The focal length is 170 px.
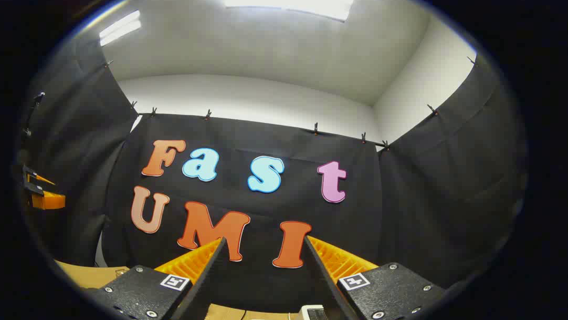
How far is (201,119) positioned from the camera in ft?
3.192

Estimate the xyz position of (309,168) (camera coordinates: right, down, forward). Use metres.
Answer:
(0.141, 0.051, 0.900)

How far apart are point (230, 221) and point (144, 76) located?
3282 mm

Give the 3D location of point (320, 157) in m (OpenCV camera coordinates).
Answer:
(0.211, -0.018, 0.950)

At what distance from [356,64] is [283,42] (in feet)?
3.158

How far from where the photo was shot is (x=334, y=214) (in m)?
0.799

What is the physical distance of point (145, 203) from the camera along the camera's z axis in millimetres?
659

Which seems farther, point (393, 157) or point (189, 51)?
point (189, 51)

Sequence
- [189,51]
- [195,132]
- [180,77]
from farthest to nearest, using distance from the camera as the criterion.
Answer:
[180,77], [189,51], [195,132]

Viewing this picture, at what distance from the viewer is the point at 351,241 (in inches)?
29.10

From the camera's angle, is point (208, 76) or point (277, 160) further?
point (208, 76)

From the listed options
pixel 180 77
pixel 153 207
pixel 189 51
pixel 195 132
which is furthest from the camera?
pixel 180 77

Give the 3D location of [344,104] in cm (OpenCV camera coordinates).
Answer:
(89.7, -90.2, 220.9)

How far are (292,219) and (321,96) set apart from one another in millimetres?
2032

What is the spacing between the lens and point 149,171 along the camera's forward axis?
0.734m

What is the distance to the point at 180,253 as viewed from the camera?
24.21 inches

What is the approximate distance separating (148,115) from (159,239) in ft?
3.341

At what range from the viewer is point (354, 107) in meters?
2.214

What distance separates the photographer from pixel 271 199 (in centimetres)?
79.2

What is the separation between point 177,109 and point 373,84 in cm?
265.8

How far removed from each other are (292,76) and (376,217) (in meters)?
2.180

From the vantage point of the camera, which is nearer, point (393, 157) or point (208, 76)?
point (393, 157)

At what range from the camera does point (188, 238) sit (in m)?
0.644
